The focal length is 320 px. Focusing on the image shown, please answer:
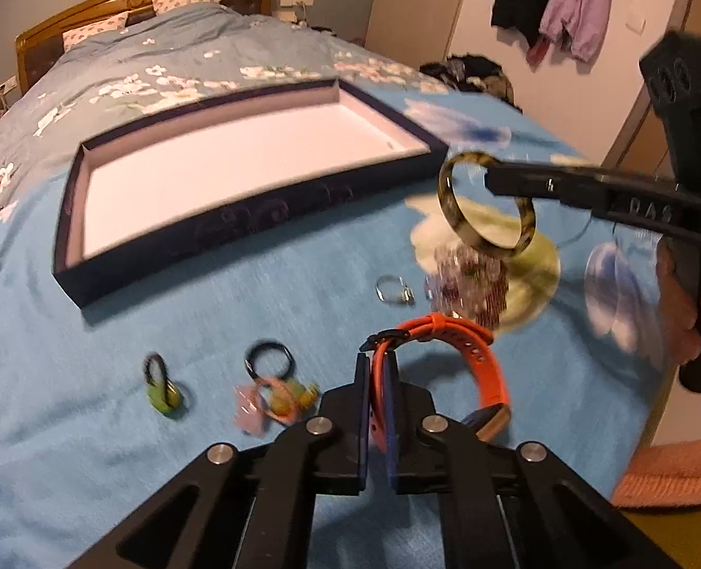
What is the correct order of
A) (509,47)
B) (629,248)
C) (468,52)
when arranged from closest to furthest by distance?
(629,248), (509,47), (468,52)

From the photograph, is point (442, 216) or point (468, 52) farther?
point (468, 52)

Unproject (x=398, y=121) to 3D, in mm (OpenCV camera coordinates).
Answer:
(44, -158, 280)

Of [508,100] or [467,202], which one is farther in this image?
[508,100]

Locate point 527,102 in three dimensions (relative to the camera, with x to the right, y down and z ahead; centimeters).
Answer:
(92.1, -97.3, 131.0)

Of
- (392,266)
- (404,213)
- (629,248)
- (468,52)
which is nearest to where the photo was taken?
(392,266)

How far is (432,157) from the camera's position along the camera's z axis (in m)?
0.236

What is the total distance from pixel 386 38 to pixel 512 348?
8.612 feet

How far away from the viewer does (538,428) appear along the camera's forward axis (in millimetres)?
132

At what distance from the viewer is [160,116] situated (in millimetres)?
243

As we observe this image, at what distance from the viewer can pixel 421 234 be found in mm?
211

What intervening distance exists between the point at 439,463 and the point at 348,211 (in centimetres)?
17.9

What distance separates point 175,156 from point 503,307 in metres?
0.288

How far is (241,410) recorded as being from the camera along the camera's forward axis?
0.127 m

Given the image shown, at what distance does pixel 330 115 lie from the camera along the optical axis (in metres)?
0.314

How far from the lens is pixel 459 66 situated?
52.52 inches

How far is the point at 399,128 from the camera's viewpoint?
28.1 cm

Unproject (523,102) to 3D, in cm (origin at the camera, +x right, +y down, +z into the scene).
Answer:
(91.0, -97.9, 132.5)

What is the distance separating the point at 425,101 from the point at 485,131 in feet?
0.330

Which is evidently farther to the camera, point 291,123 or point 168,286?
point 291,123

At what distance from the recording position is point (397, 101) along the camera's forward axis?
0.365 m

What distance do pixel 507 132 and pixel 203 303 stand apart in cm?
40.0

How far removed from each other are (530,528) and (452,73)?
1830 mm
